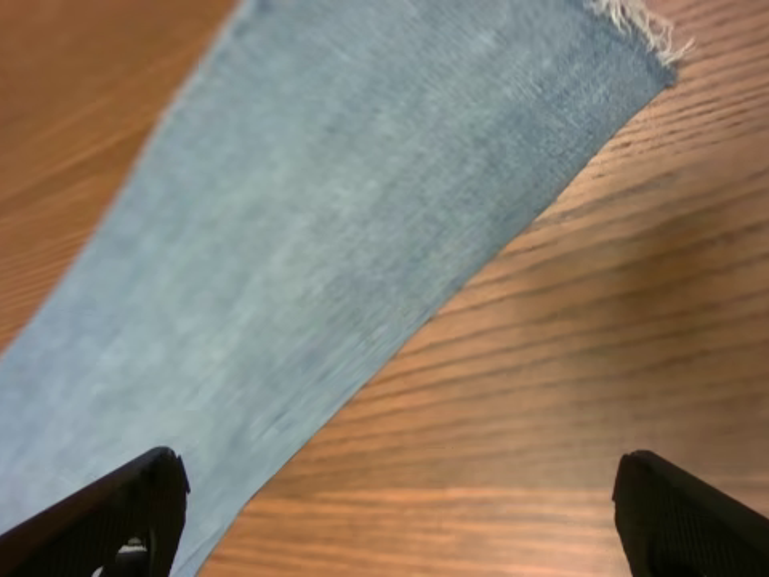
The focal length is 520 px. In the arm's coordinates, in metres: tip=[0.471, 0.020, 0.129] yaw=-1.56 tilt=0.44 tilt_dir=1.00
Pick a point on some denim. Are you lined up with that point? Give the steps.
Denim: pixel (380, 127)
Where the gripper would land: (518, 311)
Offset right in the image ≈ -0.063 m
Offset up in the image ≈ 0.077 m
Image right, in the arm's axes = (cos(yaw), sin(yaw)) = (cos(-1.56), sin(-1.56)) = (0.011, -1.000)
Image up, in the arm's axes = (-sin(yaw), cos(yaw)) = (1.000, 0.011)
Move = offset right · image right + offset up · image up = -0.063 · (0.011, -1.000) + 0.077 · (1.000, 0.011) = (0.076, 0.064) m
New position = tip + move = (0.471, 0.020) + (0.076, 0.064) = (0.547, 0.084) m
Length of the move = √(0.076² + 0.064²) = 0.099 m
Lined up (within 0.02 m)? 0.099 ≥ 0.02, so no
